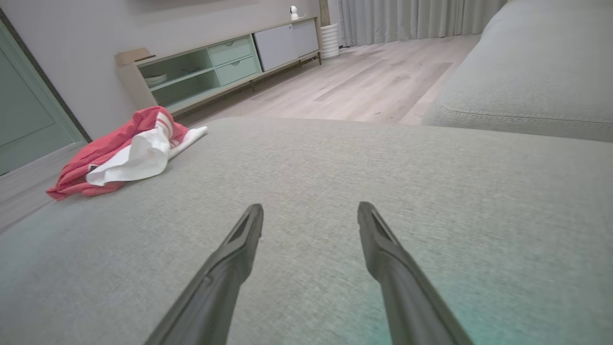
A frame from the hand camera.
Which is nearer to us in this shot, the surface at 498,106 or the surface at 254,73? Answer in a sentence.
=> I'd say the surface at 498,106.
What distance is the surface at 383,244 from the camera at? Tell me briefly.
=> About 82 millimeters.
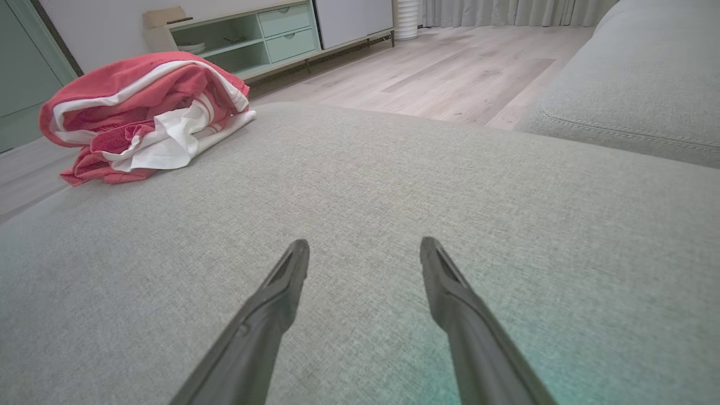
Which is nearer to us in this shot, the surface at 548,288 or the surface at 372,80? Answer in a sentence.
=> I'd say the surface at 548,288.
What distance is the surface at 189,139 from the camera at? Tell me briefly.
=> About 287 millimeters.
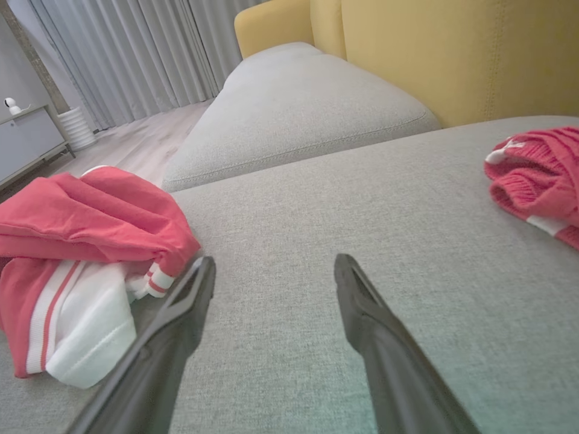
Which is nearer to us in this shot, the surface at 391,50 or the surface at 509,251? Answer in a sentence.
=> I'd say the surface at 509,251.
What distance is the surface at 90,316 from the camera at? Tell me briefly.
=> About 165 millimeters.
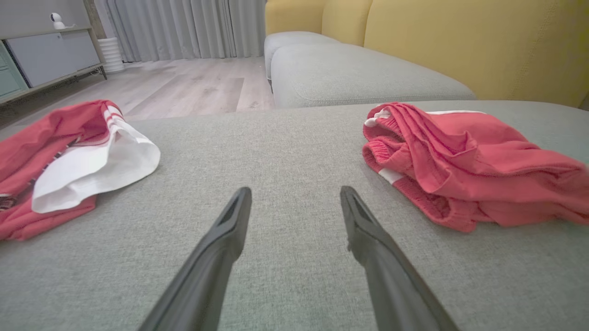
Which is nearer to us in this shot, the surface at 209,184 or the surface at 71,81? Answer in a sentence.
=> I'd say the surface at 209,184.
What distance is the surface at 285,304 from the camera at? Tell me briefly.
=> About 135 millimeters.
